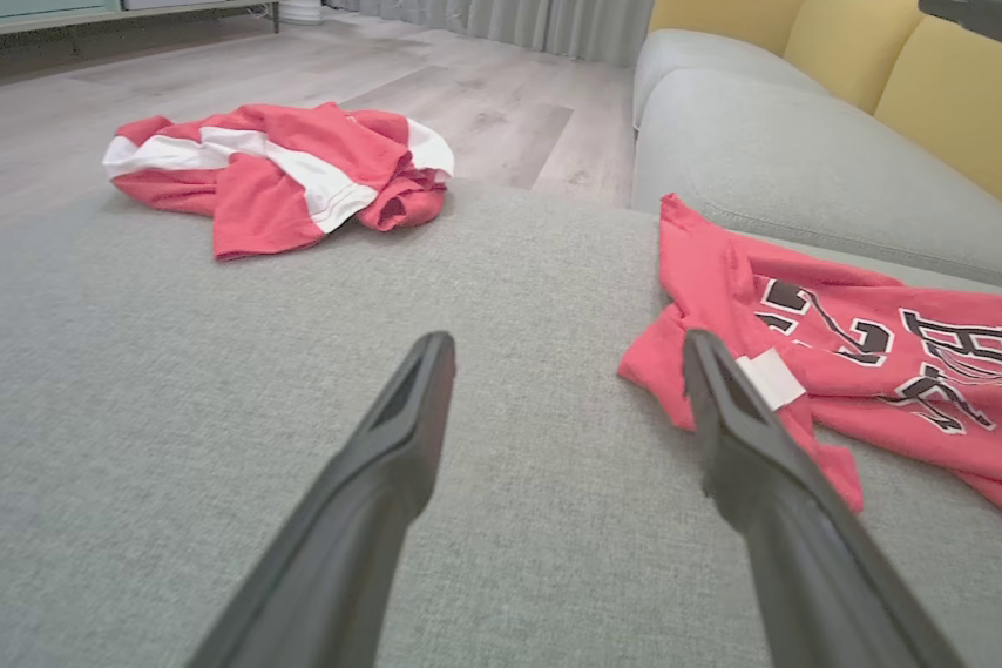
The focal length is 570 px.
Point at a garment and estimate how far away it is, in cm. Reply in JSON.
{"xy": [281, 169], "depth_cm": 36.0}
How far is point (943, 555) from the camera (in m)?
0.227
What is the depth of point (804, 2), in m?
2.467
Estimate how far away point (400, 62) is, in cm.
259.2
